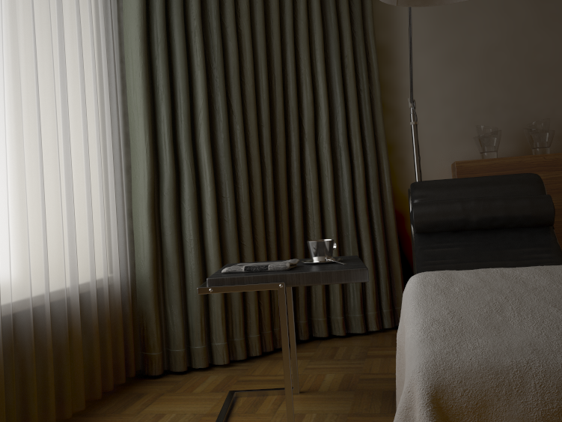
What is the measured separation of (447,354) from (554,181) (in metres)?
2.18

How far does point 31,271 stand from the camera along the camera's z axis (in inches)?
88.8

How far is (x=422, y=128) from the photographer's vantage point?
3.95 meters

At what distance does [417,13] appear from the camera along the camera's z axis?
155 inches

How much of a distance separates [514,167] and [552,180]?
7.7 inches

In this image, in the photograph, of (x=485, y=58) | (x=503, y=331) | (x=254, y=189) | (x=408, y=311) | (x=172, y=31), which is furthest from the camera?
(x=485, y=58)

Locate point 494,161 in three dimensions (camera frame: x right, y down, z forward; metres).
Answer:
(1.11, -0.26, 3.45)

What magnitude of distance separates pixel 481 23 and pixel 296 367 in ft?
7.86

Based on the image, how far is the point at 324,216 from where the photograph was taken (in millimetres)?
3603

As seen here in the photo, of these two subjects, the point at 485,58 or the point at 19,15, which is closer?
the point at 19,15

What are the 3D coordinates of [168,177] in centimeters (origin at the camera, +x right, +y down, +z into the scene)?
(-52, -16, 303)

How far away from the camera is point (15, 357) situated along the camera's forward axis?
85.0 inches

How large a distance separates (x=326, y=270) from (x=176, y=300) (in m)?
1.14

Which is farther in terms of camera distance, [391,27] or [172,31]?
[391,27]

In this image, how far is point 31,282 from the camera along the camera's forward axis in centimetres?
219

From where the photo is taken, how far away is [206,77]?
3130mm

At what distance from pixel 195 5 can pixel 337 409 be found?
1.93 metres

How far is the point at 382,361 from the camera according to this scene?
3.05m

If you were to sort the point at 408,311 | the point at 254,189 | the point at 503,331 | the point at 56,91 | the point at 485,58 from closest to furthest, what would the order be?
the point at 503,331 < the point at 408,311 < the point at 56,91 < the point at 254,189 < the point at 485,58

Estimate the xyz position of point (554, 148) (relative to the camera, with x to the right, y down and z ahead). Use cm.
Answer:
(157, -36, 381)

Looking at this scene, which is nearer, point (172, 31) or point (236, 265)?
point (236, 265)

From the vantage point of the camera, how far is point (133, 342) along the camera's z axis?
2.92m

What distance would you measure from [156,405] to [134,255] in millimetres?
716
